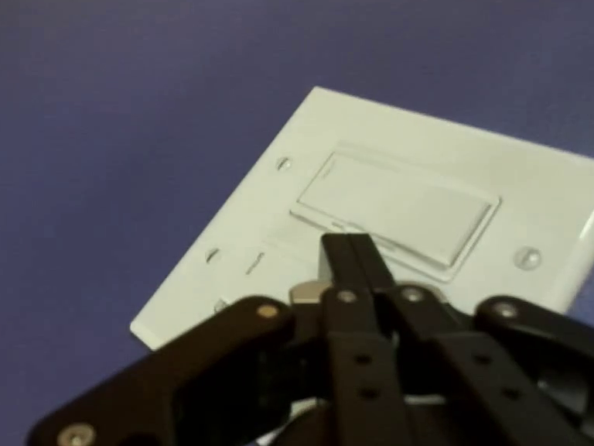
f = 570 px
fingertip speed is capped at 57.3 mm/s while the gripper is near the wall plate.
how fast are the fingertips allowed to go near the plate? they can go up to 57.3 mm/s.
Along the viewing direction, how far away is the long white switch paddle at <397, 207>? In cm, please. 19.7
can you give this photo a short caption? robot gripper at a light switch
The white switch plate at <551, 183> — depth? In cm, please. 18.1
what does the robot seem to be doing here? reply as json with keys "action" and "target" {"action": "reaching to press or flip", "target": "white rocker switch"}
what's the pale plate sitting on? it's on a plain bluish-purple surface.
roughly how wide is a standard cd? a standard cd is about 12 cm across.
